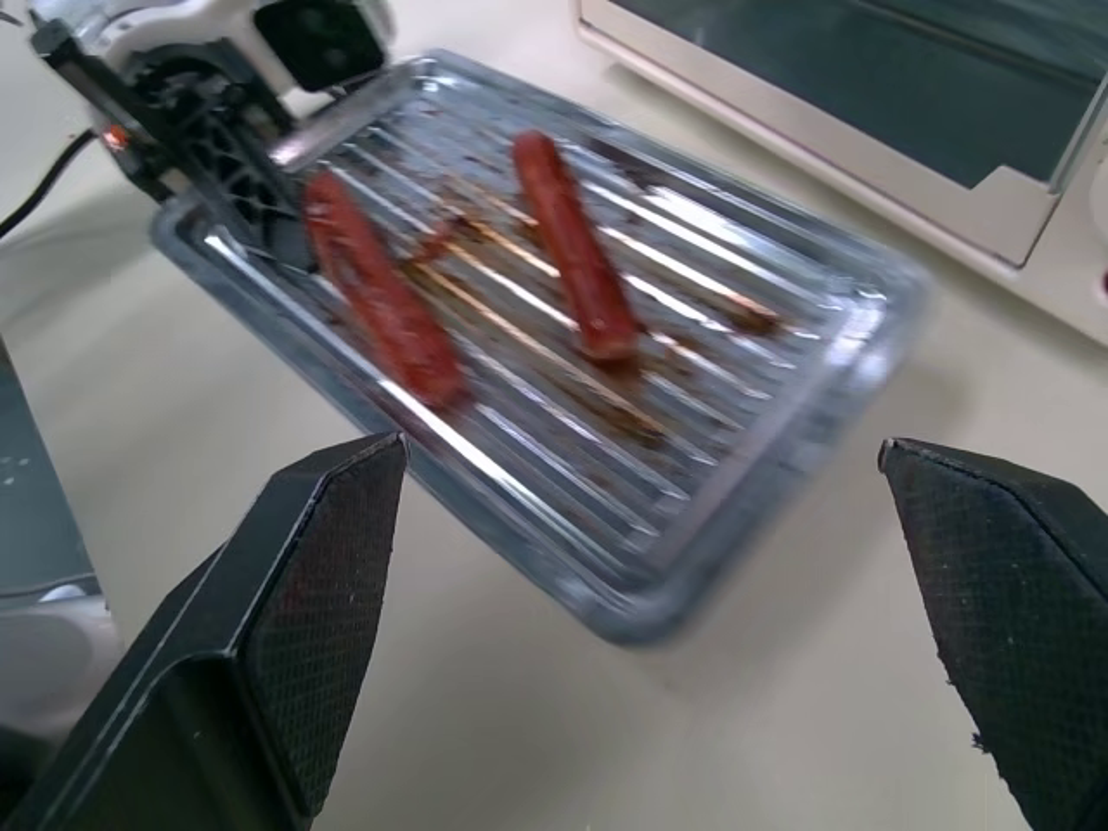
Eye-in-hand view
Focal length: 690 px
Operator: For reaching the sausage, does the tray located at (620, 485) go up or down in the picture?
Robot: up
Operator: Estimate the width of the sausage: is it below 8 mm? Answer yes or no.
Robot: no
